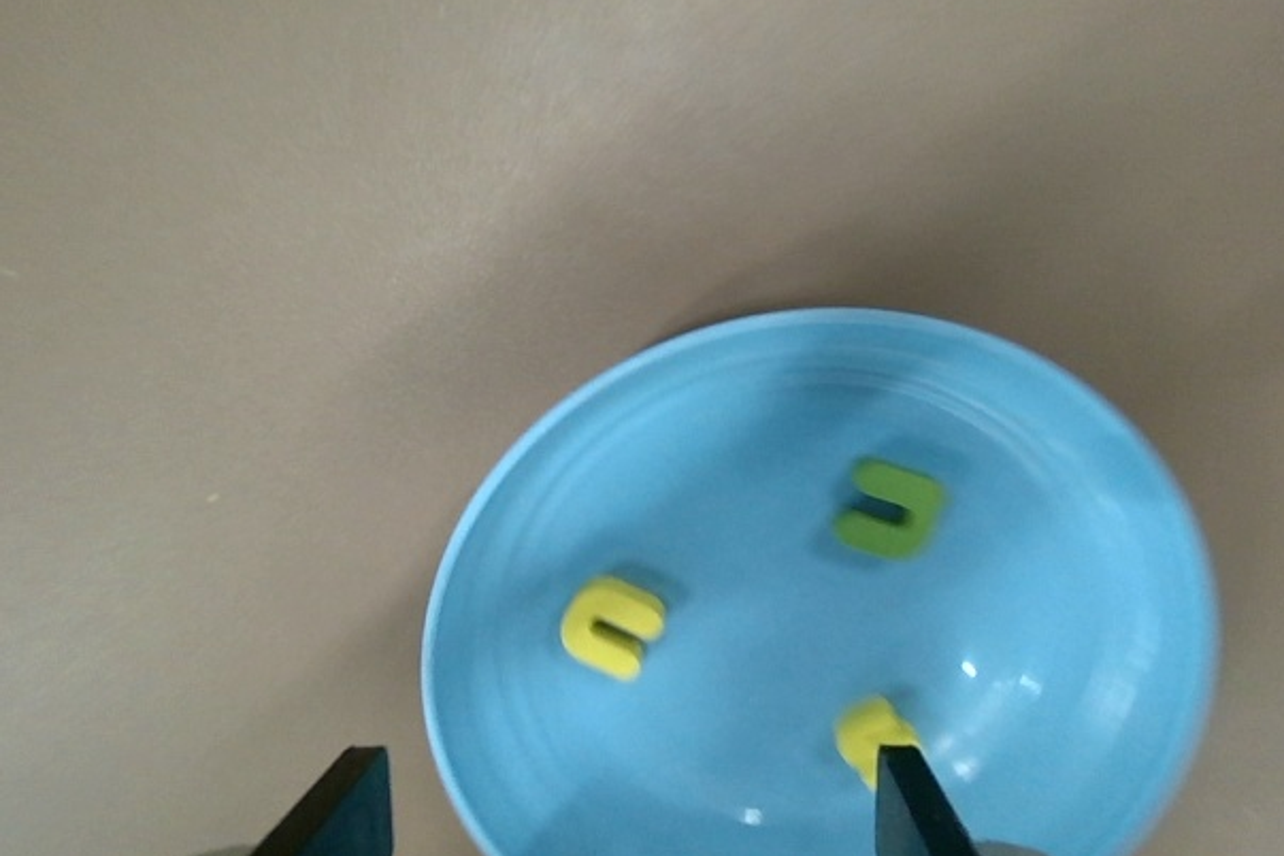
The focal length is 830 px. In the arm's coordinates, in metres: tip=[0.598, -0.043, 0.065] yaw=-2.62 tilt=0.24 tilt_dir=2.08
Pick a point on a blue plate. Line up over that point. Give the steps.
Blue plate: pixel (1023, 573)
Where the gripper would land: (648, 627)
Gap right in the image ~ 0.098 m
Gap up in the image ~ 0.010 m
Image right, in the arm's axes = (cos(yaw), sin(yaw)) = (cos(-2.62), sin(-2.62)) = (-0.867, -0.498)
Image up, in the arm's axes = (-sin(yaw), cos(yaw)) = (0.498, -0.867)
Move = gap right * image right + gap up * image up = 0.098 * (-0.867, -0.498) + 0.010 * (0.498, -0.867) = (-0.080, -0.057) m
Goal = tip + move = (0.598, -0.043) + (-0.080, -0.057) = (0.518, -0.100) m
Distance to move = sqrt((-0.080)**2 + (-0.057)**2) = 0.098 m
Already lined up (within 0.02 m)? 0.098 >= 0.02, so no
